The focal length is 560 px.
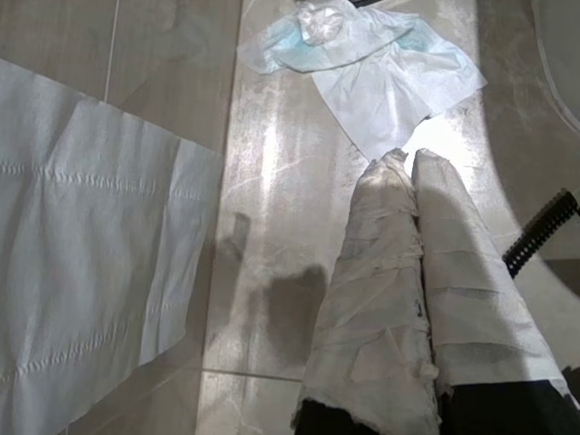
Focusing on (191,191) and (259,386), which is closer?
(191,191)

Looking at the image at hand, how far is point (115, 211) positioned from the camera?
201mm

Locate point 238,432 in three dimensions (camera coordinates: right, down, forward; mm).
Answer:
(-58, 244, 647)

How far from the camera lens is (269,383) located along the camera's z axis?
0.645 m

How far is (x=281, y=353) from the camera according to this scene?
626mm

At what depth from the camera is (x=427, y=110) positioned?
0.615 metres

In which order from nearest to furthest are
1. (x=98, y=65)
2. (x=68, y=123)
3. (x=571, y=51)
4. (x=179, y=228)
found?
(x=68, y=123), (x=179, y=228), (x=98, y=65), (x=571, y=51)

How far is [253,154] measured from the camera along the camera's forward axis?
0.644 meters

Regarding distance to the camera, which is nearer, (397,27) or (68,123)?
(68,123)

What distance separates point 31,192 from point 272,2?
0.555 meters

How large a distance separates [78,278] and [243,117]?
0.484 meters

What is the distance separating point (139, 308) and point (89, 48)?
7.41 inches

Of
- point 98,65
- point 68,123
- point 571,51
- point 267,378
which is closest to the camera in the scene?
point 68,123

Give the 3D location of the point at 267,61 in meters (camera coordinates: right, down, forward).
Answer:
(-0.026, -0.183, 0.647)

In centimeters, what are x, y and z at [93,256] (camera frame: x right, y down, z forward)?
(-6.5, 1.3, 19.2)

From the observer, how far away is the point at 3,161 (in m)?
0.145

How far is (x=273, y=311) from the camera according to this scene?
62.7 centimetres

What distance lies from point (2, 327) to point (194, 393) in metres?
0.514

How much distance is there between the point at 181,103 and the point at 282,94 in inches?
6.77

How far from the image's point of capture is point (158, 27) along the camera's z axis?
43.7cm

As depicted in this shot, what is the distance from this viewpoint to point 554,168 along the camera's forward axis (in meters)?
0.604

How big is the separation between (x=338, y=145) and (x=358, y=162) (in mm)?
30
